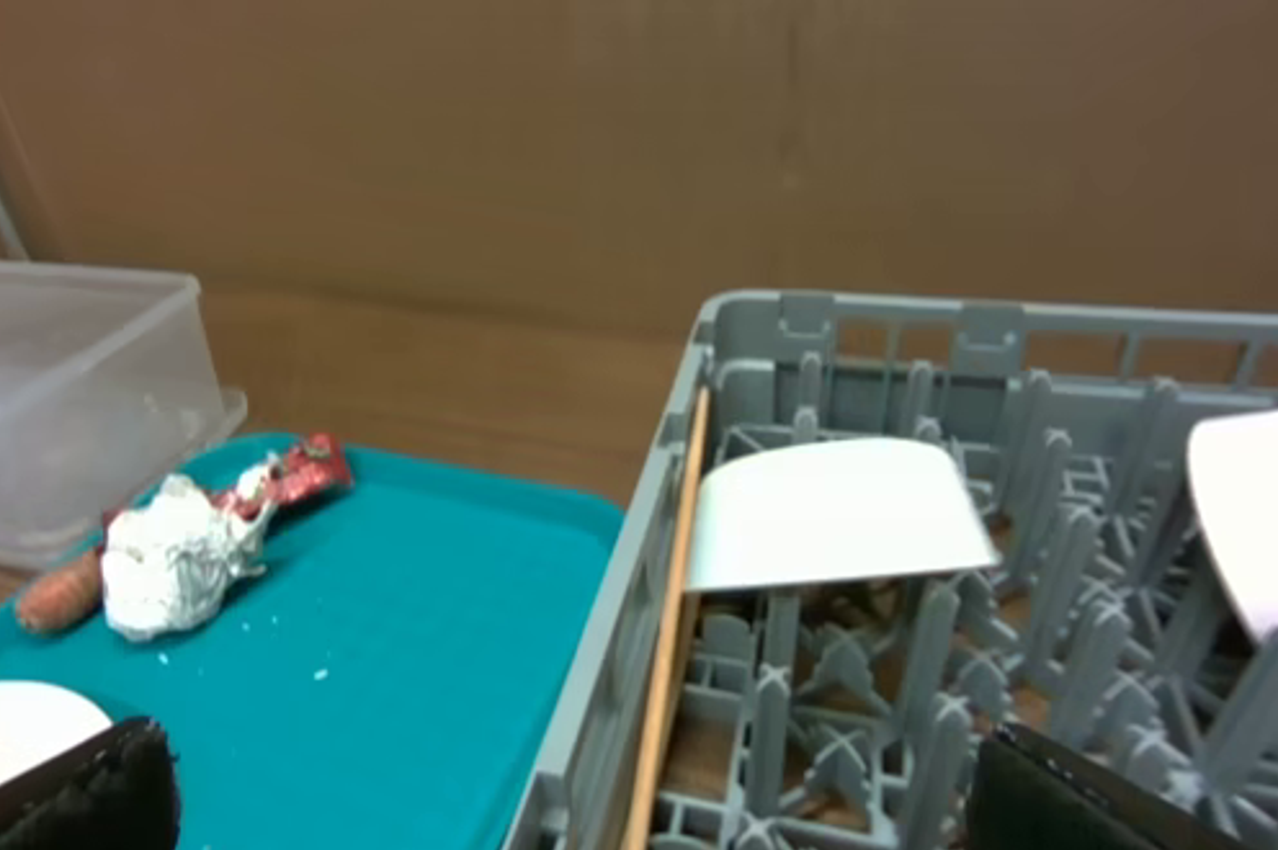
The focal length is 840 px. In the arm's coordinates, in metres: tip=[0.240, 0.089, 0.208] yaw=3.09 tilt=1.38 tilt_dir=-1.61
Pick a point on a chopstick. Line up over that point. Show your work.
Chopstick: at (671, 655)
Where the gripper would land: below the picture
Offset right in the picture ≈ 0.026 m
Offset up in the picture ≈ 0.159 m
Picture right, in the arm's axes = (cos(yaw), sin(yaw)) = (cos(3.09), sin(3.09)) = (-0.999, 0.052)
Picture up, in the arm's axes = (-sin(yaw), cos(yaw)) = (-0.052, -0.999)
Move = offset right × picture right + offset up × picture up = 0.026 × (-0.999, 0.052) + 0.159 × (-0.052, -0.999) = (-0.034, -0.157) m
New position = tip + move = (0.240, 0.089) + (-0.034, -0.157) = (0.206, -0.068) m
Length of the move = √((-0.034)² + (-0.157)²) = 0.161 m
Lined up before moving (within 0.02 m)? 0.161 ≥ 0.02, so no
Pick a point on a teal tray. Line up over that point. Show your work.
Teal tray: at (356, 763)
Where the gripper would land: below the picture
Offset right in the picture ≈ -0.106 m
Offset up in the picture ≈ 0.154 m
Picture right, in the arm's axes = (cos(yaw), sin(yaw)) = (cos(3.09), sin(3.09)) = (-0.999, 0.052)
Picture up, in the arm's axes = (-sin(yaw), cos(yaw)) = (-0.052, -0.999)
Move = offset right × picture right + offset up × picture up = -0.106 × (-0.999, 0.052) + 0.154 × (-0.052, -0.999) = (0.098, -0.159) m
New position = tip + move = (0.240, 0.089) + (0.098, -0.159) = (0.338, -0.070) m
Length of the move = √(0.098² + (-0.159)²) = 0.187 m
Lined up before moving (within 0.02 m)? 0.187 ≥ 0.02, so no
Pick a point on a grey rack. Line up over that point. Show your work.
Grey rack: at (1181, 712)
Where the gripper would land: below the picture
Offset right in the picture ≈ 0.223 m
Offset up in the picture ≈ 0.151 m
Picture right, in the arm's axes = (cos(yaw), sin(yaw)) = (cos(3.09), sin(3.09)) = (-0.999, 0.052)
Picture up, in the arm's axes = (-sin(yaw), cos(yaw)) = (-0.052, -0.999)
Move = offset right × picture right + offset up × picture up = 0.223 × (-0.999, 0.052) + 0.151 × (-0.052, -0.999) = (-0.231, -0.139) m
New position = tip + move = (0.240, 0.089) + (-0.231, -0.139) = (0.009, -0.050) m
Length of the move = √((-0.231)² + (-0.139)²) = 0.270 m
Lined up before moving (within 0.02 m)? 0.270 ≥ 0.02, so no
